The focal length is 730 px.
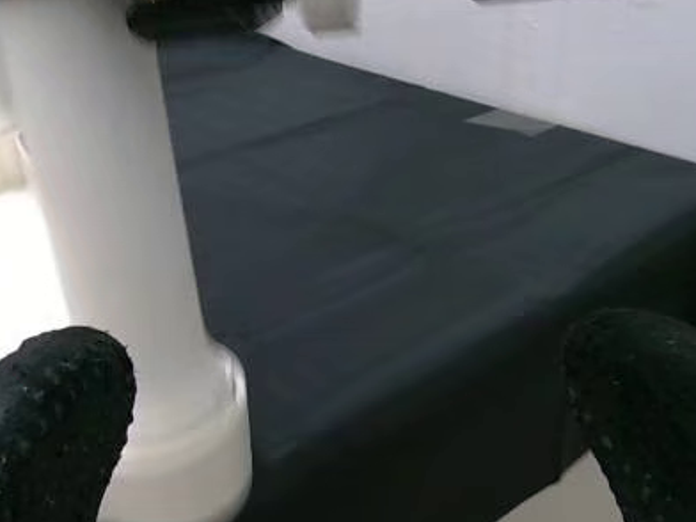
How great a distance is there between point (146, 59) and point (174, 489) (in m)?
0.124

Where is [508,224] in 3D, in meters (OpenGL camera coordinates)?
(0.081, 0.018, -0.373)

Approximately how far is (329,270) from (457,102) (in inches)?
10.42

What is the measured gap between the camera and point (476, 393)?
28.8 centimetres

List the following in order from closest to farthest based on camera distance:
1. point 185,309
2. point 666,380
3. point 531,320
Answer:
point 666,380
point 185,309
point 531,320

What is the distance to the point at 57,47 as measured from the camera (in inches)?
6.64

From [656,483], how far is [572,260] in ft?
0.883

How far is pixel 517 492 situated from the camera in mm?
323

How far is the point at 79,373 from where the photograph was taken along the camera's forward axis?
3.20 inches

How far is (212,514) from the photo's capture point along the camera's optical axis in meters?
0.224

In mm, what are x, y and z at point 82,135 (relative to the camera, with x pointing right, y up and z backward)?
(-67, 32, -181)

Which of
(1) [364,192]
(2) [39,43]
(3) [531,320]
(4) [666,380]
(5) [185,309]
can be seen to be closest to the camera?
(4) [666,380]

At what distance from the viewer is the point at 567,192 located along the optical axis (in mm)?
403

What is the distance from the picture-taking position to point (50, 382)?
0.249 ft

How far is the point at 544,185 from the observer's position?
1.352 ft

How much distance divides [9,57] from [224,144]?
326 mm

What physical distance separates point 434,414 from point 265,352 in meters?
0.070

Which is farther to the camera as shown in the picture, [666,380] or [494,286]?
[494,286]

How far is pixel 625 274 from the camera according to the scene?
1.100 ft

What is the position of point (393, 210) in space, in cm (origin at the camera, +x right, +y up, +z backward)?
(2.4, 2.7, -39.5)

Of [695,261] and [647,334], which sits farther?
[695,261]

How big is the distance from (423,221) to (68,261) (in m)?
0.218
